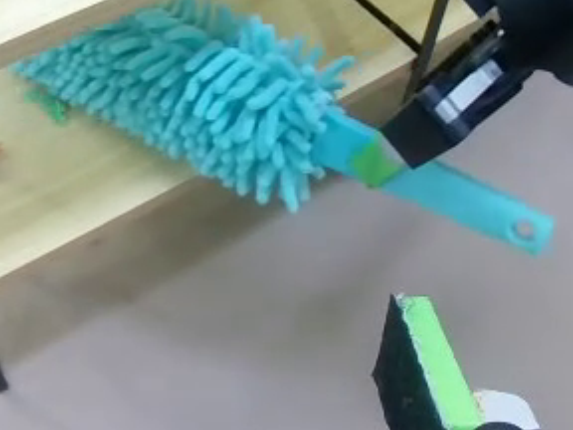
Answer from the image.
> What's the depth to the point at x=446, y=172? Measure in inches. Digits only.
14.6
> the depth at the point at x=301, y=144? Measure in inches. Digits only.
15.7
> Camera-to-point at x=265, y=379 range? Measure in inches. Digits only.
23.0
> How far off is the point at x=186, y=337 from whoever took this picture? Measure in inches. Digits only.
23.3
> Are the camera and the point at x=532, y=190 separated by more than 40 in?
No
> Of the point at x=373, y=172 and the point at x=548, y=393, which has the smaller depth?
point at x=373, y=172
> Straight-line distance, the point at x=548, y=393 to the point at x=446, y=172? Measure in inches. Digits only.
12.9
